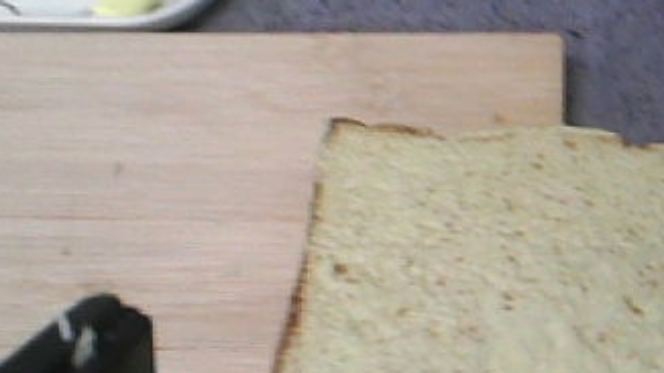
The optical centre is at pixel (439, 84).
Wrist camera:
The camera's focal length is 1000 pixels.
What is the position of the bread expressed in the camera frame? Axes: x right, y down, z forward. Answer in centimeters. (2.7, 6.6, 28.4)
